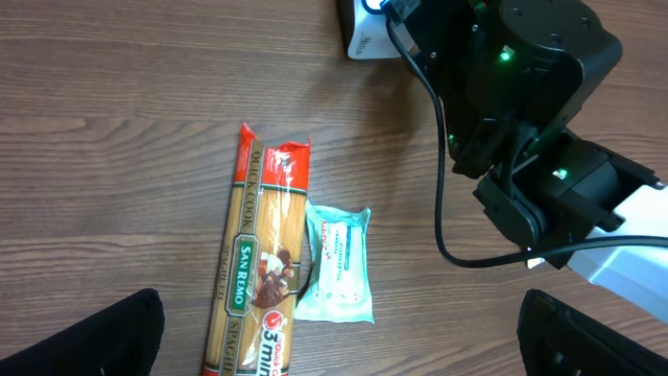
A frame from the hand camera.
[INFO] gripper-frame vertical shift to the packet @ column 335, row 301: down 19 cm
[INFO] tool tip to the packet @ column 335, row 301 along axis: 20 cm
